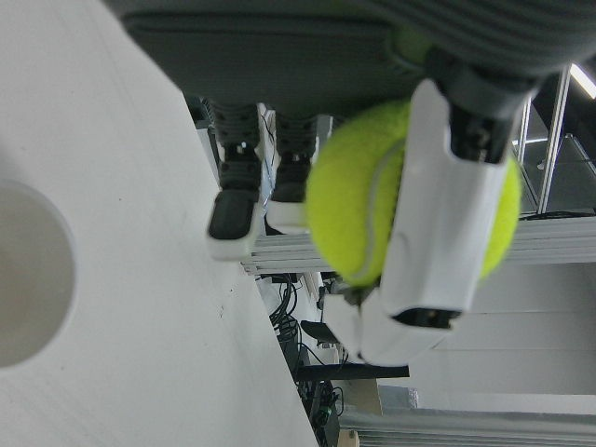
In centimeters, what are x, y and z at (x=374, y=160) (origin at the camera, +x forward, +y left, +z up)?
(8.8, -1.5, 1.2)

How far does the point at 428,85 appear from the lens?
68mm

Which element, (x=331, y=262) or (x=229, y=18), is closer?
(x=229, y=18)

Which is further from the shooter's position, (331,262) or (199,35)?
(331,262)

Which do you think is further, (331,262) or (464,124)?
(331,262)

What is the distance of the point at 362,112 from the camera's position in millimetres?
91

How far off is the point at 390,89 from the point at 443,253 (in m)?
0.032

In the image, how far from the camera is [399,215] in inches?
3.11

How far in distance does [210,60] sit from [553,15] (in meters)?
0.052

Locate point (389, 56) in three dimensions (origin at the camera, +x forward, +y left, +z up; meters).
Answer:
(0.071, -0.015, 0.027)

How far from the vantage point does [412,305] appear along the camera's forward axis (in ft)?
0.261

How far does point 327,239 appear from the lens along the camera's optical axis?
100 millimetres

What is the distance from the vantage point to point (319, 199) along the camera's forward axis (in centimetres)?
9.8

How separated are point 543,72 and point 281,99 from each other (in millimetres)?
46

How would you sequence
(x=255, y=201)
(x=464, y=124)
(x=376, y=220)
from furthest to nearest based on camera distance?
(x=255, y=201)
(x=376, y=220)
(x=464, y=124)

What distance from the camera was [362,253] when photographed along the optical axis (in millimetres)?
95

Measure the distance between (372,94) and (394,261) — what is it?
0.032 m

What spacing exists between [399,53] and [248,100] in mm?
32

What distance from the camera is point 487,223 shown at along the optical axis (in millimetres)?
74

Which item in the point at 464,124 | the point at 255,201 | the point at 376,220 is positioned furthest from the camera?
the point at 255,201

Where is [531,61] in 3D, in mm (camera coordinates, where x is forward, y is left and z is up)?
(55, -30, 20)

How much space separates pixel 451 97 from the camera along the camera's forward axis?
0.210 ft

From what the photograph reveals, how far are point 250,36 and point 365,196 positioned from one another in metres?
0.039
